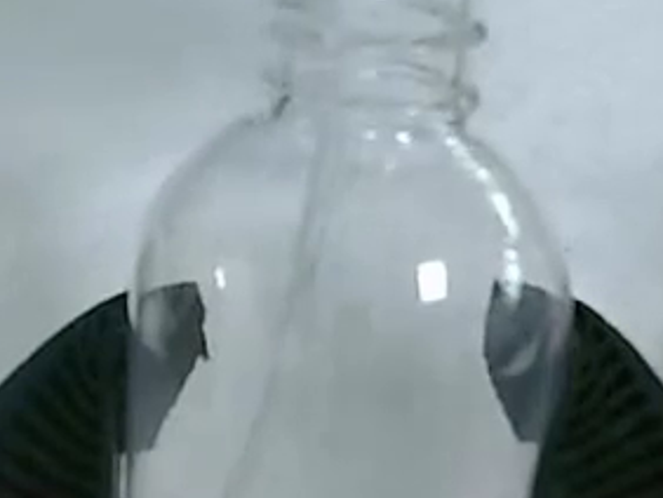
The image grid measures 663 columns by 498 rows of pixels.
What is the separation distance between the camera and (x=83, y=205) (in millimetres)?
290

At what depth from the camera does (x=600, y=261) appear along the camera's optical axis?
11.17 inches

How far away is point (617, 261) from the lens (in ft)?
0.931

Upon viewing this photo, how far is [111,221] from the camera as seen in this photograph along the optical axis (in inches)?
11.31

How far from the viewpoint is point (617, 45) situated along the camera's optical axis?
341mm

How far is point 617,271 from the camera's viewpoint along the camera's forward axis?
0.923 ft

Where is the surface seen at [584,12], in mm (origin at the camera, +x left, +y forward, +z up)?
(-86, 351, 80)

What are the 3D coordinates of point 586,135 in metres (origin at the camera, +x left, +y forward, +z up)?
(-0.076, 0.313, 0.034)

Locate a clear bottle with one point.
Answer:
[339,186]

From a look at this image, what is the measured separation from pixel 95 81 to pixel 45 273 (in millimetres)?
73

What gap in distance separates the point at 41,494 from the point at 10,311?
0.181m

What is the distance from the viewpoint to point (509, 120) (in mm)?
316

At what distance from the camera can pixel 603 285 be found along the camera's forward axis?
27.8 centimetres
